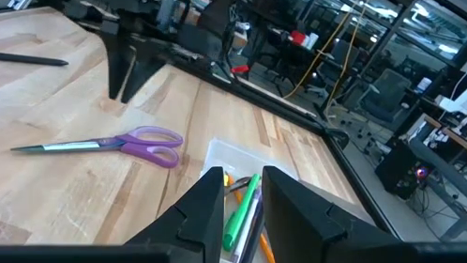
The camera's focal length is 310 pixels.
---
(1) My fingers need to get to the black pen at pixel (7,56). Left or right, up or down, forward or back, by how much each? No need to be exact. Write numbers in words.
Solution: left thirty centimetres; up zero centimetres; forward thirty-three centimetres
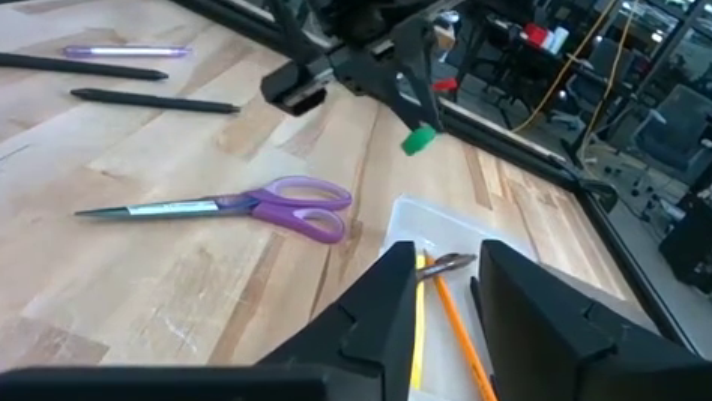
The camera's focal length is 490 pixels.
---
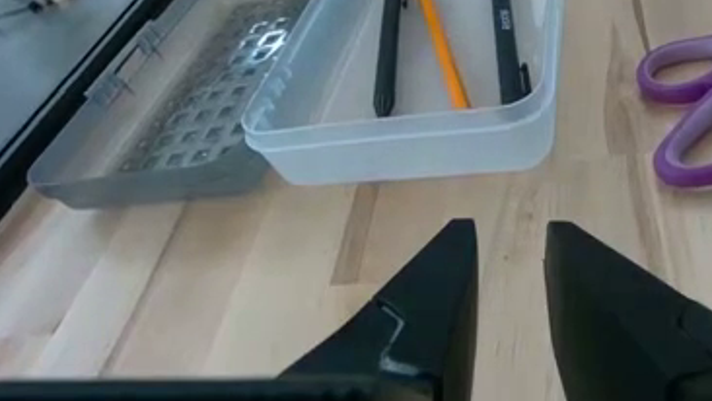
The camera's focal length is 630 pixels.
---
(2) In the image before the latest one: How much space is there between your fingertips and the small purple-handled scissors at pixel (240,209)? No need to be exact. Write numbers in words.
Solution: twenty-eight centimetres
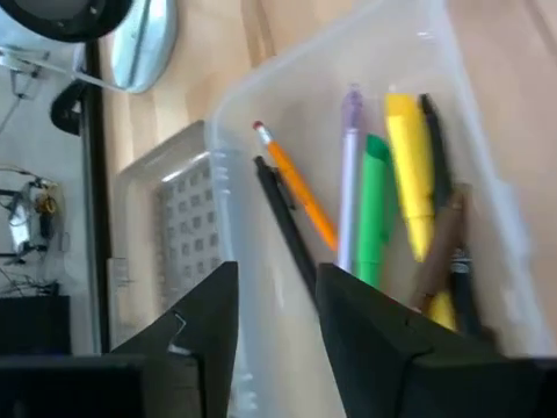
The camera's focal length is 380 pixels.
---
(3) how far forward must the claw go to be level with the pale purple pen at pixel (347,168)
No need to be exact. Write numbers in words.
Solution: nine centimetres
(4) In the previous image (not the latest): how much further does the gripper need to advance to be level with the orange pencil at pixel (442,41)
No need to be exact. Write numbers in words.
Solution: twenty-two centimetres
